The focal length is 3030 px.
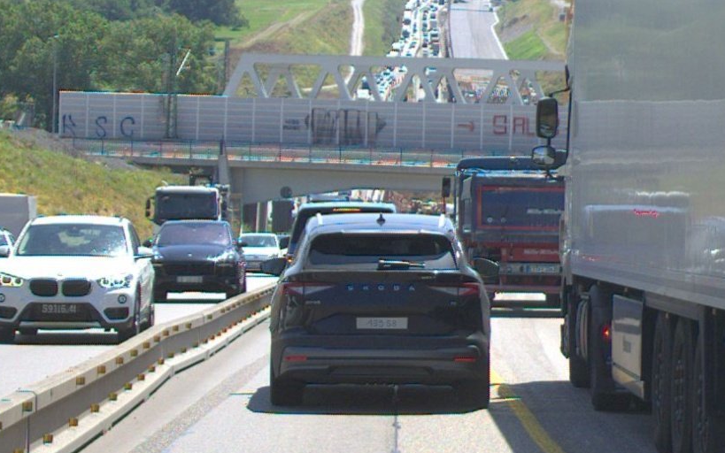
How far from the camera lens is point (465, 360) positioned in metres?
23.9

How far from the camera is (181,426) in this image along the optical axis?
72.8 ft

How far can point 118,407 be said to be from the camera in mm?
21216

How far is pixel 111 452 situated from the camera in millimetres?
19555

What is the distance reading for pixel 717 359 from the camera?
59.2ft

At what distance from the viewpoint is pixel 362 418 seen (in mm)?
23350

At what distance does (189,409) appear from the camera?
24.3 metres

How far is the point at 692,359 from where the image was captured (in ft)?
63.7

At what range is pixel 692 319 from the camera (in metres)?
19.5

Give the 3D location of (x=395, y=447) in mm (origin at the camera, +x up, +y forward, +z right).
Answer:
(-1477, 20392, 223)
